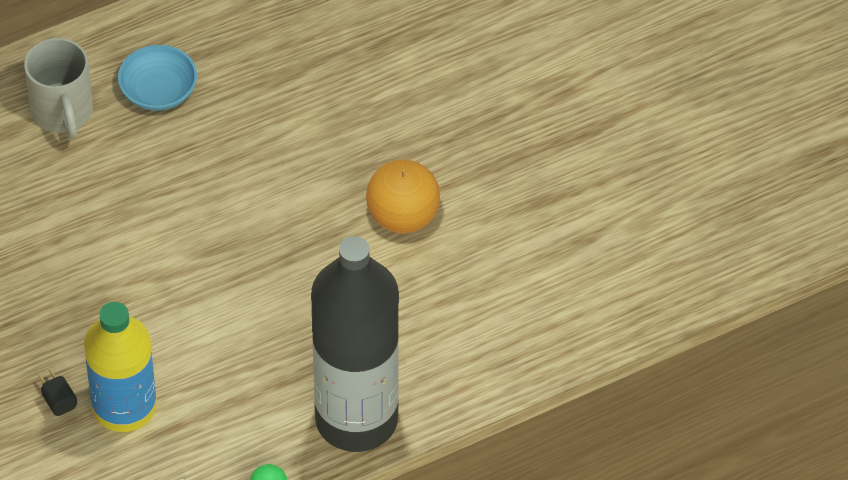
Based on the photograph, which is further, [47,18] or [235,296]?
[47,18]

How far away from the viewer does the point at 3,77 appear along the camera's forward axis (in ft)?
13.385

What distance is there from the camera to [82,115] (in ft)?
13.215

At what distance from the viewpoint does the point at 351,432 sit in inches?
148.44

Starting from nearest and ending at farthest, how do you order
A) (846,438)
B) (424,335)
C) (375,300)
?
(375,300), (424,335), (846,438)

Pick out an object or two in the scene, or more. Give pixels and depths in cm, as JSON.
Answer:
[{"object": "mug", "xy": [59, 86], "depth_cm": 397.0}, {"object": "bowl", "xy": [157, 77], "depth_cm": 407.6}]

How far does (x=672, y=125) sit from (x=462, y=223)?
0.271 meters

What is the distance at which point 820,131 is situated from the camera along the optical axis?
404.6cm

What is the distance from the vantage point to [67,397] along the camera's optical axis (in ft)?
12.490

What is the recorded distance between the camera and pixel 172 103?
4.030 m

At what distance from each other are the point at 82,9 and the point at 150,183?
1109mm

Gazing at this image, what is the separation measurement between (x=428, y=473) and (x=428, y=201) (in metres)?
0.795

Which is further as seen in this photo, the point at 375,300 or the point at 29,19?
the point at 29,19

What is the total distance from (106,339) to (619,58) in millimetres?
742

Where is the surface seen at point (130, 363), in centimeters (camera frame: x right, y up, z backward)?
(-30.1, -12.6, -371.6)

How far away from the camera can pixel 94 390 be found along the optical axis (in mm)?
3769

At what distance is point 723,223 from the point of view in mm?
3973

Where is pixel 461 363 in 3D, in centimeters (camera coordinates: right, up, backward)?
(4.0, -13.2, -386.6)
